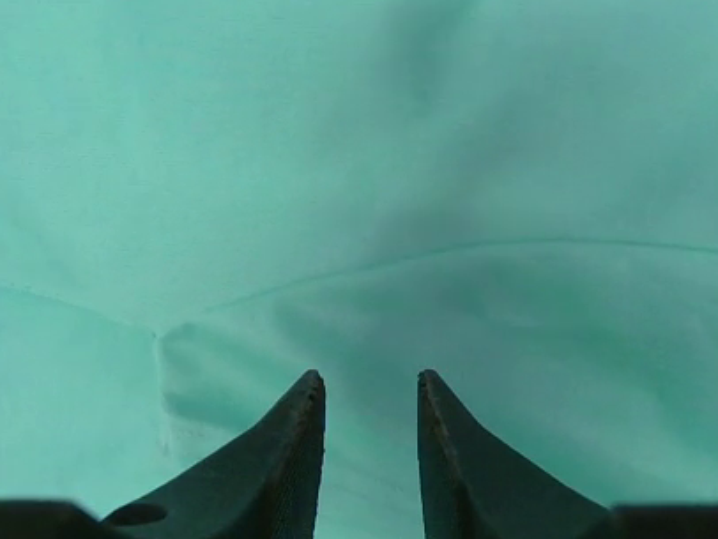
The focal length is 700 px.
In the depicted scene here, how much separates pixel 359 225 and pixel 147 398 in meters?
0.091

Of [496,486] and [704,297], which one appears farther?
[704,297]

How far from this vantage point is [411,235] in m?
0.182

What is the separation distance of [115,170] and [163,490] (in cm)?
13.7

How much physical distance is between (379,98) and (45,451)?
0.534 ft

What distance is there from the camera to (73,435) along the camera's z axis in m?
0.229

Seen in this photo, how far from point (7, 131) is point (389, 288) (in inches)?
4.86

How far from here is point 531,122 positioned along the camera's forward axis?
16.7cm

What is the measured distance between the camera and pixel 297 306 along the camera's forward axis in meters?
0.197

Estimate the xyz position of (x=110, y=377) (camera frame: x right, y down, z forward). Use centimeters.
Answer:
(-7.8, 3.4, 22.0)

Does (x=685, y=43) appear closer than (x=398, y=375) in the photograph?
Yes

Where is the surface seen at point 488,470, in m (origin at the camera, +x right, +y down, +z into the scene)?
(0.017, 0.026, 0.089)

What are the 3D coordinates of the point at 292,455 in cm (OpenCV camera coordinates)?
(-0.9, 2.6, 9.6)

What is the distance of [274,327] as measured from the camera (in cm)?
20.0

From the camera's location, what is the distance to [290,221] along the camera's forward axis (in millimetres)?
190

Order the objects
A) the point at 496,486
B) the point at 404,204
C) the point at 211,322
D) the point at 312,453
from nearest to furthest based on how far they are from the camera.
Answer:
the point at 496,486, the point at 312,453, the point at 404,204, the point at 211,322

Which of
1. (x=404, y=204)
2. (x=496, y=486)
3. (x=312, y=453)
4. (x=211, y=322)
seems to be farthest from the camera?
(x=211, y=322)

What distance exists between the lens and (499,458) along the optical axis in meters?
0.094

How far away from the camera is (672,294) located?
168 millimetres

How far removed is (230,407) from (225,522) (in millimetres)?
142

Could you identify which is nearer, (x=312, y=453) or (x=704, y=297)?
(x=312, y=453)

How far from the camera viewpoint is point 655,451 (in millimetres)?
178

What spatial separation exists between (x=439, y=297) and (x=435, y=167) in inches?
1.37
